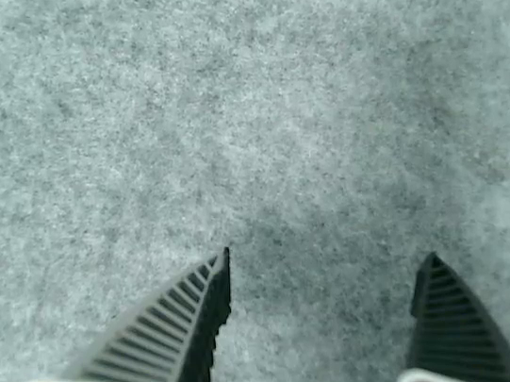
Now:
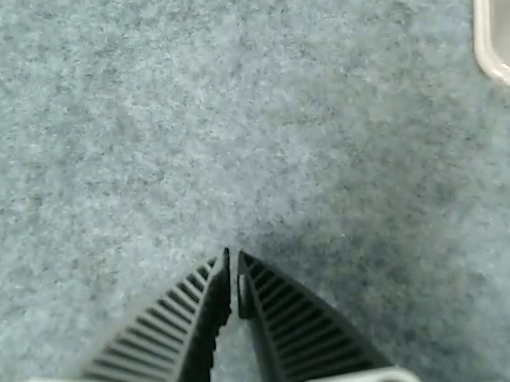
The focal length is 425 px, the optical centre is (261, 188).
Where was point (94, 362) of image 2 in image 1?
on the gripper
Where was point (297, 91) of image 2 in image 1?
[418, 168]
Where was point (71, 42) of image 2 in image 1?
[169, 48]
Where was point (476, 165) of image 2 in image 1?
out of view
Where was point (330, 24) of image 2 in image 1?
[475, 90]
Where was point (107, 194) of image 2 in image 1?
[189, 247]
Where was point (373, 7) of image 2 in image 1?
out of view
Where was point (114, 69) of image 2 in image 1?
[215, 94]
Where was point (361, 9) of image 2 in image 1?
out of view
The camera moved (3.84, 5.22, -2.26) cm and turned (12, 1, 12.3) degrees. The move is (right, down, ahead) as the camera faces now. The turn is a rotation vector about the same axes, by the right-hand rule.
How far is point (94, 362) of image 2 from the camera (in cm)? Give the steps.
Same point in image 1: it moves with the camera, so can't triangulate
Estimated depth ≈ 8.3 cm
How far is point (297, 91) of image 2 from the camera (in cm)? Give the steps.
Same point in image 1: (418, 168)
Lens distortion: small
Without the rotation = (418, 168) rotated by (-12, -1, -12.3) degrees = (412, 224)
Disparity in y = 224 - 91 = 133 px
Pixels from centre = 224 - 188 = 36 px
Depth = (focal length · move down - pixels from centre · move ahead) / disparity = (425 · 5.22 - 36 · (-2.26)) / 133 = (2218.5 - (-81.36)) / 133 = 2299.86 / 133 = 17.3 cm
